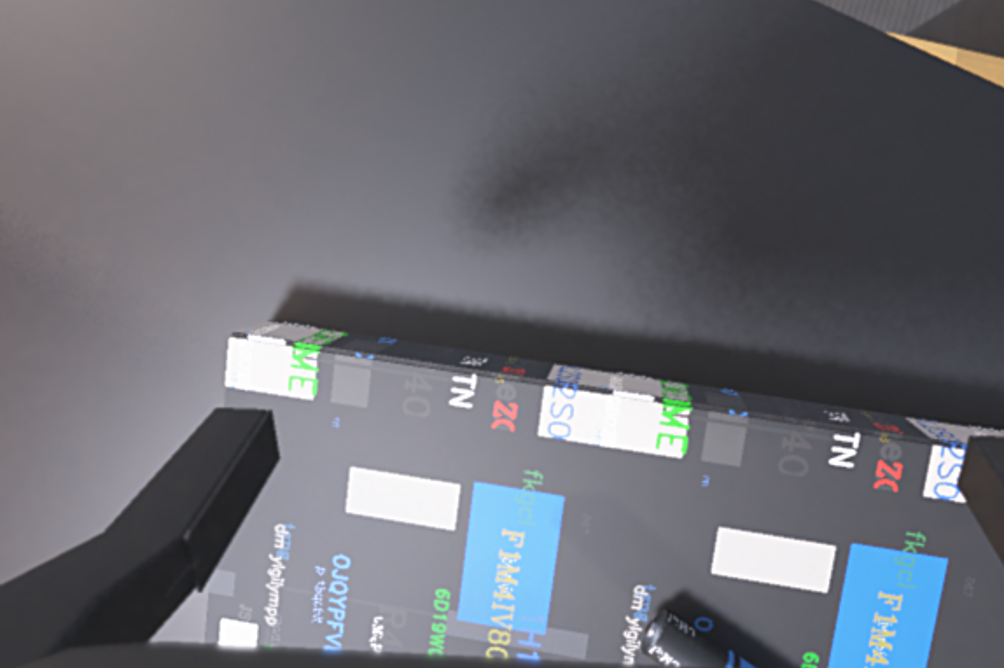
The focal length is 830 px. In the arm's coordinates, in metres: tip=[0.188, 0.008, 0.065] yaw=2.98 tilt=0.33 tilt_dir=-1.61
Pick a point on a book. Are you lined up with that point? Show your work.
Book: at (614, 518)
Where the gripper would land: (620, 364)
Error right in the image ≈ 0.000 m
Error up in the image ≈ -0.029 m
Image right, in the arm's axes = (cos(yaw), sin(yaw)) = (cos(2.98), sin(2.98)) = (-0.987, 0.161)
Image up, in the arm's axes = (-sin(yaw), cos(yaw)) = (-0.161, -0.987)
Move = error right × image right + error up × image up = 0.000 × (-0.987, 0.161) + (-0.029) × (-0.161, -0.987) = (0.005, 0.029) m
Target = tip + move = (0.188, 0.008) + (0.005, 0.029) = (0.193, 0.037) m
Distance to move = √(0.005² + 0.029²) = 0.029 m
Lined up (within 0.02 m)? 0.029 ≥ 0.02, so no
